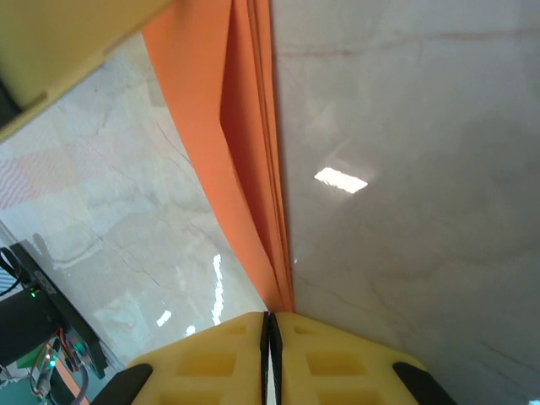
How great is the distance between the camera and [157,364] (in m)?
0.06

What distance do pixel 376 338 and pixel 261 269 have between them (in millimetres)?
32

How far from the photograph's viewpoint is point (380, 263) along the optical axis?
0.06 m

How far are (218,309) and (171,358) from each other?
0.05 metres

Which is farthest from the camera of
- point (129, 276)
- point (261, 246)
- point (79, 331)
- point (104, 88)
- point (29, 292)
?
point (29, 292)

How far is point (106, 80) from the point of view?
0.10 meters

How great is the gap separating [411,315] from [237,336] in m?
0.04

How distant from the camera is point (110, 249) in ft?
0.56

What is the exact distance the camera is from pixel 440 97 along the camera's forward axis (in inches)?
1.81

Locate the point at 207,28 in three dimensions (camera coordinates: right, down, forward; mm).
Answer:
(-12, -35, 66)

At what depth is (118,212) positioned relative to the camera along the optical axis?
14.2cm

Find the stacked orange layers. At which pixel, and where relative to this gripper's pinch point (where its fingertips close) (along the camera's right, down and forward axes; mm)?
[249,177], offset (-5, -41, -16)

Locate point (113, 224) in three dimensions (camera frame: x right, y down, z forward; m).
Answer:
(-0.071, 0.010, 0.153)

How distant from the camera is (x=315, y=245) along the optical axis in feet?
0.24

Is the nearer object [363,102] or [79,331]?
[363,102]

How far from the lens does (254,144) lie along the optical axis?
7.2 cm

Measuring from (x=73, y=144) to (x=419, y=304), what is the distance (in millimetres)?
149

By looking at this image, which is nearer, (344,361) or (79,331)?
(344,361)
